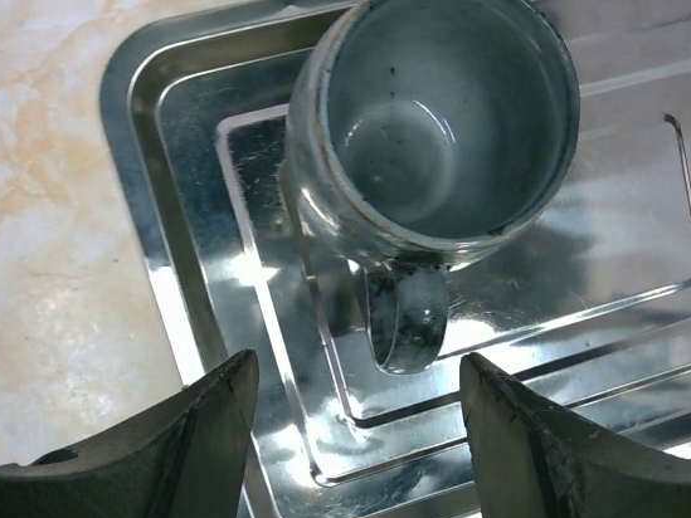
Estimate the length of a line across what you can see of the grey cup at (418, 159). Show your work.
True size ~ 7.9 cm
Edge pixels: (300, 74), (518, 232)
Size in the image = sqrt((518 - 300)**2 + (232 - 74)**2) = 269 px
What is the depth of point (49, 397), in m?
0.22
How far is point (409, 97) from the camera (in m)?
0.22
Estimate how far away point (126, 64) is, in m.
0.20
